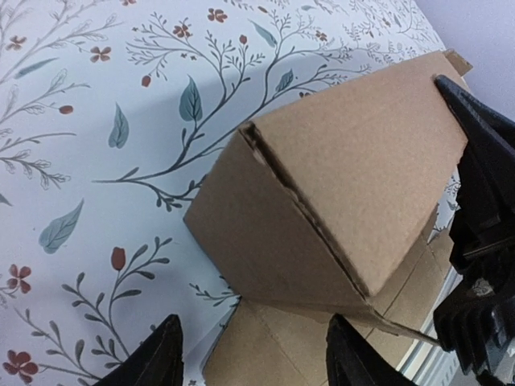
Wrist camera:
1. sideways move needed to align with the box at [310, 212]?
Just about 0.5 inches to the right.
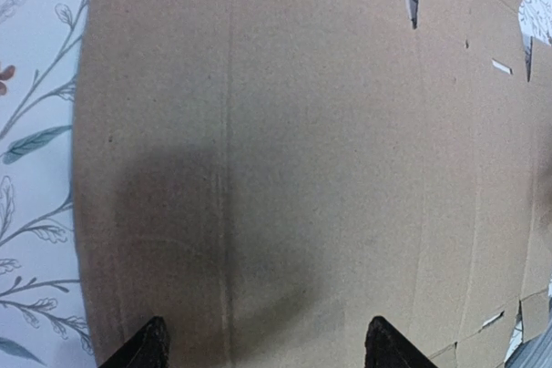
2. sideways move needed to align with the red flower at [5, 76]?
Just about 3.5 inches to the left.
